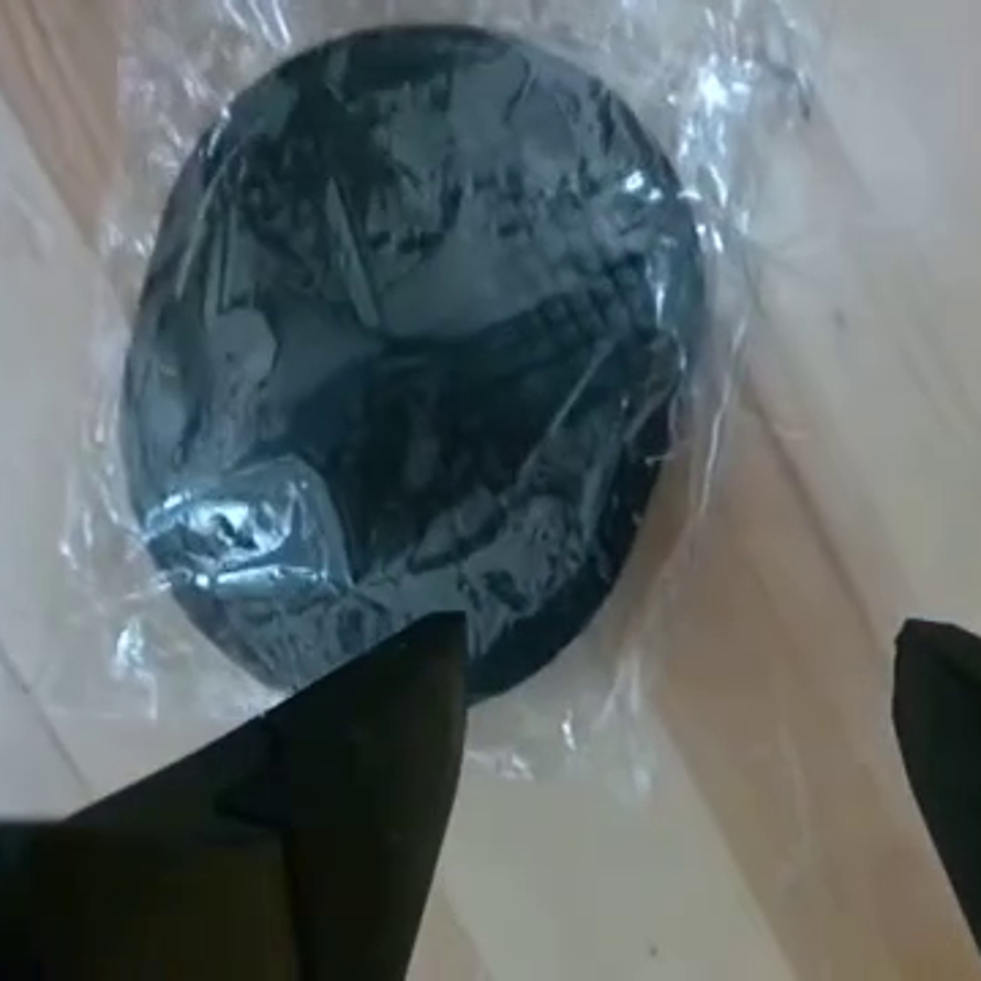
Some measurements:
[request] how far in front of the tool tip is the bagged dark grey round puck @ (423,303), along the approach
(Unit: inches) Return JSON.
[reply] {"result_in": 1.2}
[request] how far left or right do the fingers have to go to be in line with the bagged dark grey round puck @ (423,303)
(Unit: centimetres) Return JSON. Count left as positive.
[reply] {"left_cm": 3.5}
